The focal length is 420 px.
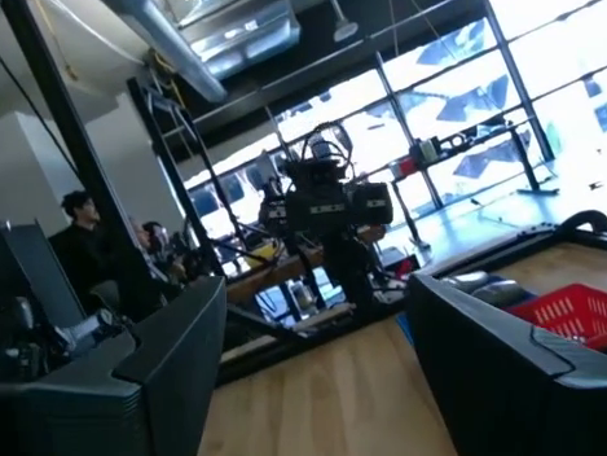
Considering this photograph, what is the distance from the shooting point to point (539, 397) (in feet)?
0.203

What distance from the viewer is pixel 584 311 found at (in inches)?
18.64

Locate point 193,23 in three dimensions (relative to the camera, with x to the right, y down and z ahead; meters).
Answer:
(-0.852, -1.576, 3.221)

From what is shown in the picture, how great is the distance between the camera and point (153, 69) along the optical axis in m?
3.523

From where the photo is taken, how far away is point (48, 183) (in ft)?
10.680

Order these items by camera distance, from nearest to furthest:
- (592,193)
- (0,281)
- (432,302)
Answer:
(432,302), (0,281), (592,193)

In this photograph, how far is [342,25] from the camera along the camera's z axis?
3.802 m

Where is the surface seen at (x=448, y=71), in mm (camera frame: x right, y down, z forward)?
(1301, -1406, 3853)

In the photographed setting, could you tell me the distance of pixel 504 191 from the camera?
3870 millimetres

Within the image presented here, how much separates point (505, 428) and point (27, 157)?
12.870 ft

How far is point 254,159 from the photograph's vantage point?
3826mm

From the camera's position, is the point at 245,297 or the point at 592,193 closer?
the point at 245,297

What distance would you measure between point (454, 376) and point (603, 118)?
15.317 feet

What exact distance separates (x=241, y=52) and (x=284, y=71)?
43.9cm

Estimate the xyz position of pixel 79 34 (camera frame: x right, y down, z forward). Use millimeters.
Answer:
(-1512, -1307, 2769)

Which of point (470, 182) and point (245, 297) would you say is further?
point (470, 182)

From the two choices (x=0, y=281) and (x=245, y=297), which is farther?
(x=0, y=281)

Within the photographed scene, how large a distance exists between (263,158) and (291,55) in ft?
3.275

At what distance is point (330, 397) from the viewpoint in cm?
58.1

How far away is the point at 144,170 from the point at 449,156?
104.65 inches

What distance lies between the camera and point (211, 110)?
390.9 centimetres

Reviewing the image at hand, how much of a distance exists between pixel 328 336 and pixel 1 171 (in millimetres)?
3535

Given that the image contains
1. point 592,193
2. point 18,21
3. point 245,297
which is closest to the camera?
point 18,21
